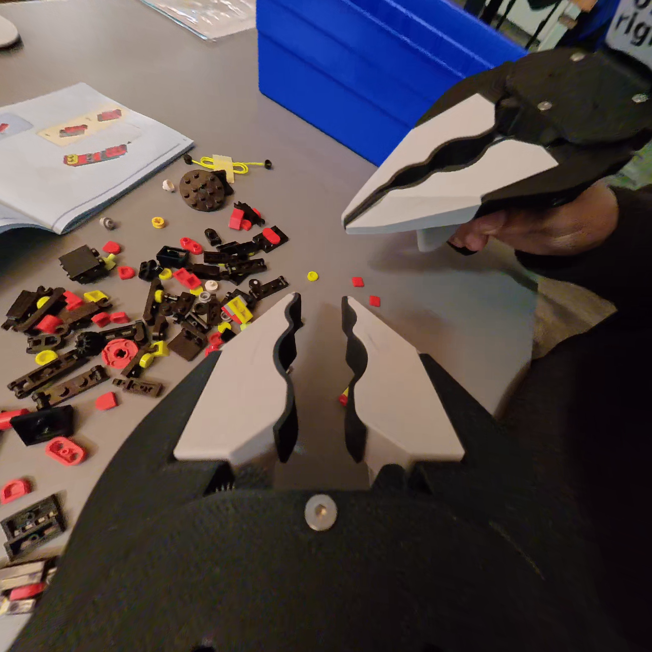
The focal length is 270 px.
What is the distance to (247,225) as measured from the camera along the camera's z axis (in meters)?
0.21

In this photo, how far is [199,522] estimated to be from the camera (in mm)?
49

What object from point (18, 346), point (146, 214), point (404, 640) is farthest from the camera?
point (146, 214)

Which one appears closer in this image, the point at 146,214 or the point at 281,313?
the point at 281,313

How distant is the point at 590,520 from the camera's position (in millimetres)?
143

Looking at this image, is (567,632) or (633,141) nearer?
(567,632)

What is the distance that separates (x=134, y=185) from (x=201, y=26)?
287 mm

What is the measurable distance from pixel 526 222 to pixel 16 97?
1.247 ft

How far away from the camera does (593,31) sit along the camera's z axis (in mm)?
1479

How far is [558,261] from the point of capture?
22.2 centimetres

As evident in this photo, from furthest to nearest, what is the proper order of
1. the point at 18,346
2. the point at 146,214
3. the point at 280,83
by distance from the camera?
the point at 280,83 > the point at 146,214 > the point at 18,346

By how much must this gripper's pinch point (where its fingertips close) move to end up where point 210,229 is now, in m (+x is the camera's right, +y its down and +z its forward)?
(-0.085, -0.056, 0.048)

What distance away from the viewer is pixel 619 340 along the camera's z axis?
0.21 m

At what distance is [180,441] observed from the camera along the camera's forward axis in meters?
0.07

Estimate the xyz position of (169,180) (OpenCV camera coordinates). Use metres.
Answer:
(-0.119, -0.111, 0.208)

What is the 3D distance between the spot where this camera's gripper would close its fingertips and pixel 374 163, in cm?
23.8

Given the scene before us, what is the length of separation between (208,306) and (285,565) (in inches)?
6.07

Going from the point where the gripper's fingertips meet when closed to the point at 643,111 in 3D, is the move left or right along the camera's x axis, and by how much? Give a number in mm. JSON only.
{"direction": "right", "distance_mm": 150}

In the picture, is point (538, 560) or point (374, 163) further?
point (374, 163)

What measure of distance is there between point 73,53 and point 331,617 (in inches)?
16.69

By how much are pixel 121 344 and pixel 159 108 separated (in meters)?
0.23

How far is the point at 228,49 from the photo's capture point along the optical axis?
1.085 ft

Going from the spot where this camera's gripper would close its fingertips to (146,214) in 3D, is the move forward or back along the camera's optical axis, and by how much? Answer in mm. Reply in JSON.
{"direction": "forward", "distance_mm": 43}

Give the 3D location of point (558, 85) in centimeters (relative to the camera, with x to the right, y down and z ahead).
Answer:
(12.0, -12.4, 14.1)

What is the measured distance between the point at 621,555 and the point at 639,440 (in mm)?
61

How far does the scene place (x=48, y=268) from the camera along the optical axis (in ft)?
0.53

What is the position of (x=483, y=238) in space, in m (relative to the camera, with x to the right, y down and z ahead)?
(0.111, -0.062, 0.194)
